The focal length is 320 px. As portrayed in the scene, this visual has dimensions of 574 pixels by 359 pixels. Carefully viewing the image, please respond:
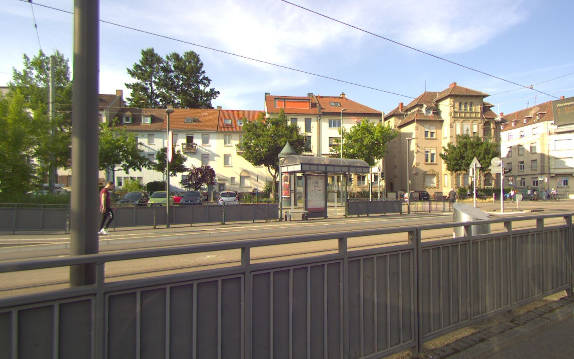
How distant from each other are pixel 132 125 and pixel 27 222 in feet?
130

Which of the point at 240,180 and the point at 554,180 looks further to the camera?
the point at 554,180

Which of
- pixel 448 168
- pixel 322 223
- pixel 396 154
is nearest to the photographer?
pixel 322 223

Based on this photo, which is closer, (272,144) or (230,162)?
(272,144)

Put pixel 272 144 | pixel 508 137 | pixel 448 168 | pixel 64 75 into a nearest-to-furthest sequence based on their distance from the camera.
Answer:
1. pixel 64 75
2. pixel 272 144
3. pixel 448 168
4. pixel 508 137

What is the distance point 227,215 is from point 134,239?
5066 millimetres

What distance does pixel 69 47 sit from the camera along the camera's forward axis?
1309mm

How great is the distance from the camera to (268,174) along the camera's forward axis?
1914 inches

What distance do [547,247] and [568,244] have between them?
0.66 m

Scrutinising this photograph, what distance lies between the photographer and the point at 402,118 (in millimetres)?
55423

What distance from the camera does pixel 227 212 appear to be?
1413 centimetres

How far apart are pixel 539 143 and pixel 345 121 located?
4223 centimetres

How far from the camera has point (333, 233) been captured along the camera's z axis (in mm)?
11025

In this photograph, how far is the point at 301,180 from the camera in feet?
53.1

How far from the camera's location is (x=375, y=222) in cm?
1432

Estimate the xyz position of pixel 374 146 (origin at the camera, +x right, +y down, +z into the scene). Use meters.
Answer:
(10.76, -3.87, 39.78)

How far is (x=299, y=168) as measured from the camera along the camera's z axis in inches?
636

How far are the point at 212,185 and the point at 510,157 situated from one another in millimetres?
64451

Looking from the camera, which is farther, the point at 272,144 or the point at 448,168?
the point at 448,168

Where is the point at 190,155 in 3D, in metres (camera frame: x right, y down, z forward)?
(-14.42, -3.44, 47.35)

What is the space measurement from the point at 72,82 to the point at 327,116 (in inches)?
1978

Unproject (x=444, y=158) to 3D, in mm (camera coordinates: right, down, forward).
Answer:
(21263, -2761, 43804)

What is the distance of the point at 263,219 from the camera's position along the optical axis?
15.0 metres
